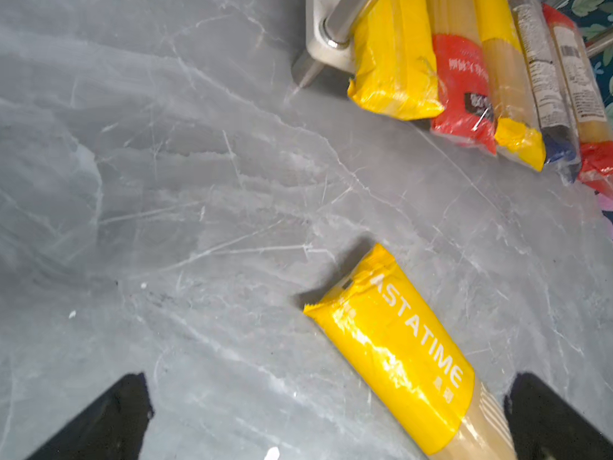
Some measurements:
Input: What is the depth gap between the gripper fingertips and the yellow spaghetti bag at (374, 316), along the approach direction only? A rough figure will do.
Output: approx. 16cm
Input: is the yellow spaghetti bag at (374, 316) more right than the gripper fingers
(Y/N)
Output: Y
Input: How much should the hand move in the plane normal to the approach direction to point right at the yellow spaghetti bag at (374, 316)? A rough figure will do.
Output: right 3cm / down 13cm
